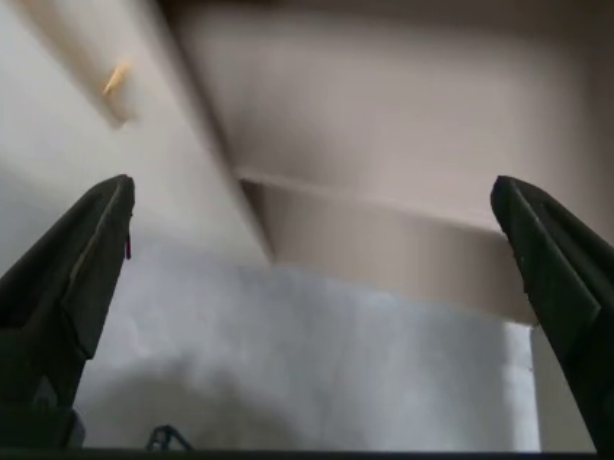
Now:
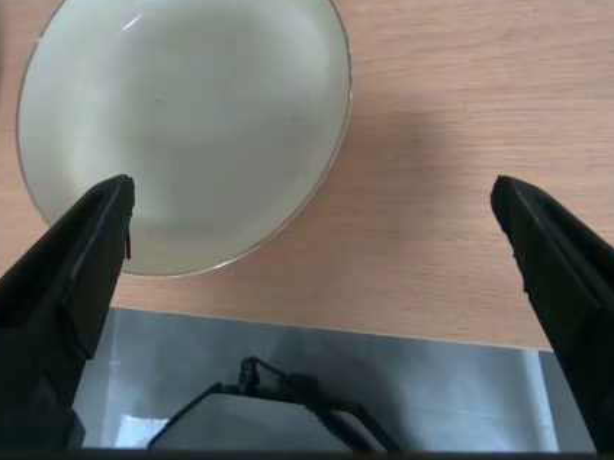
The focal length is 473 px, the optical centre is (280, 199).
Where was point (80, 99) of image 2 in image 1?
out of view
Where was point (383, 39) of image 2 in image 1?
out of view
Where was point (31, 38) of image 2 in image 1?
out of view
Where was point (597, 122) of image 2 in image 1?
out of view
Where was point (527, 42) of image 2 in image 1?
out of view
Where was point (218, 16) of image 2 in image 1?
out of view
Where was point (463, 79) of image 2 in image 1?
out of view
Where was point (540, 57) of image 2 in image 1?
out of view
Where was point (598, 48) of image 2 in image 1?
out of view
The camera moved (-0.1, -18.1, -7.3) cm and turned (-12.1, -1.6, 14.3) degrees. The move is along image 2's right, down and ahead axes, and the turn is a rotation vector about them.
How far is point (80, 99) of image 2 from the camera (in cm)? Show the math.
In image 1: out of view, so can't triangulate
Estimated depth ≈ 21.1 cm
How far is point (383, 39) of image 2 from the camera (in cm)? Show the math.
In image 1: out of view, so can't triangulate
Estimated depth ≈ 19.1 cm
